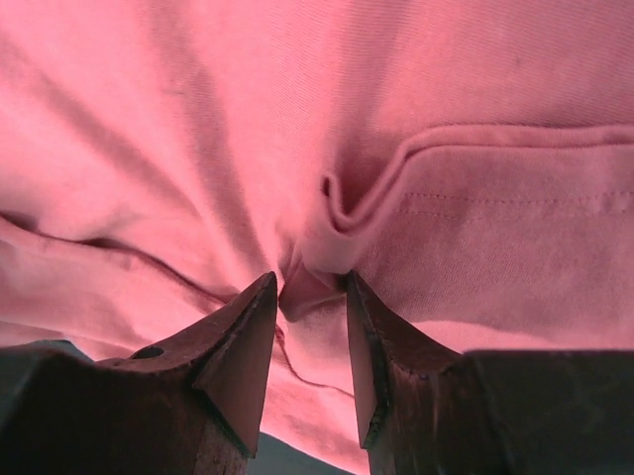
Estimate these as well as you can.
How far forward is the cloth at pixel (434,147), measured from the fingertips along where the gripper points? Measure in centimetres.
0.8 cm
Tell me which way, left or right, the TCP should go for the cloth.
Right
